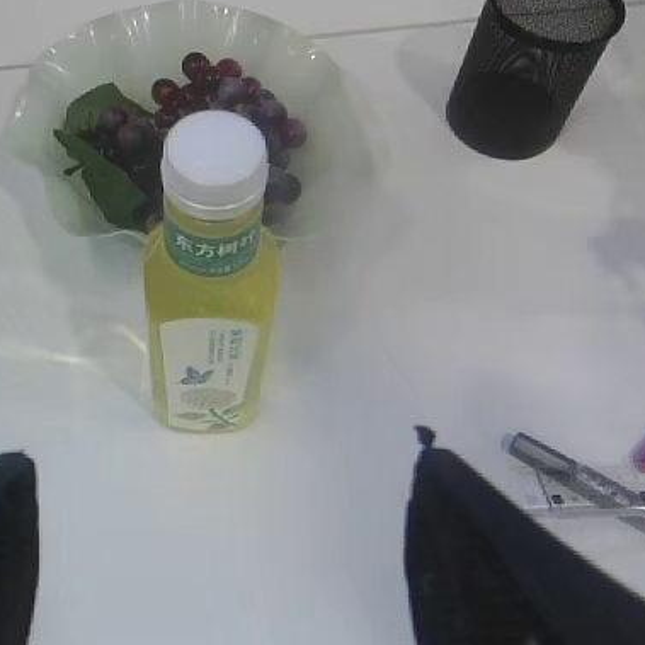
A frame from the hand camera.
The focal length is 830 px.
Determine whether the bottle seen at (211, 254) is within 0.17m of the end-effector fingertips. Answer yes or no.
no

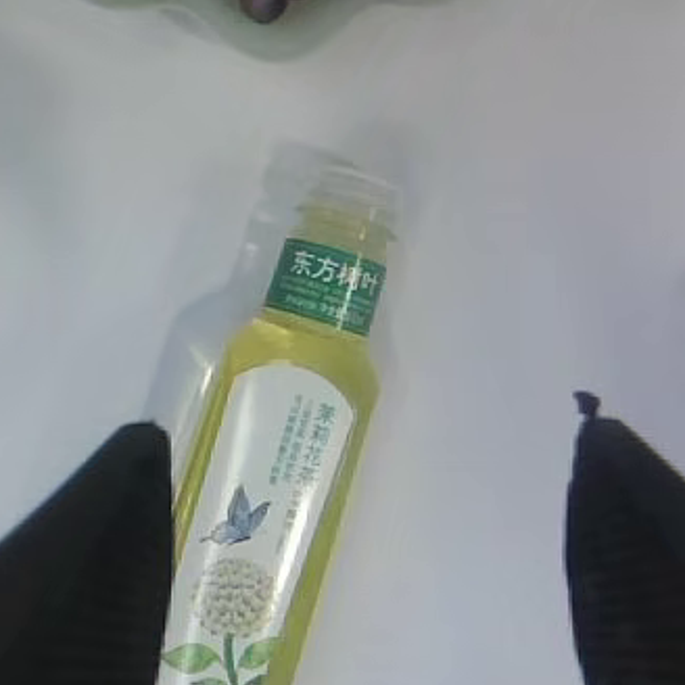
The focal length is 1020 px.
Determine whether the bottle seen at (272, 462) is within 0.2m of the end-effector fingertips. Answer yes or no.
no

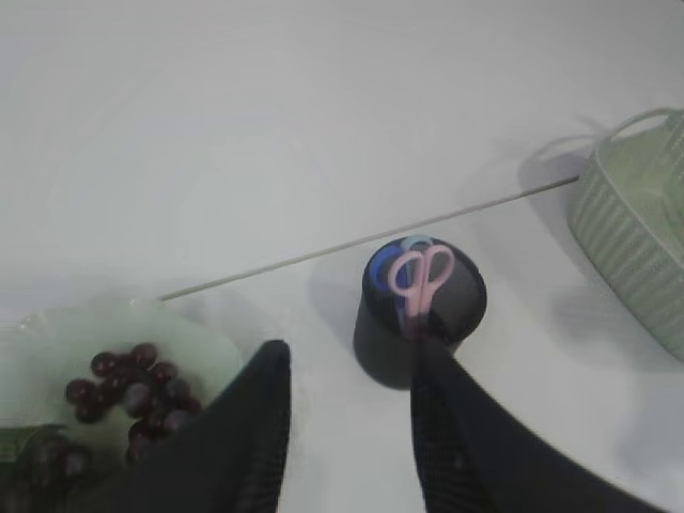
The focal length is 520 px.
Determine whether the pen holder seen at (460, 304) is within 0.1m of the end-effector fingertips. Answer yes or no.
no

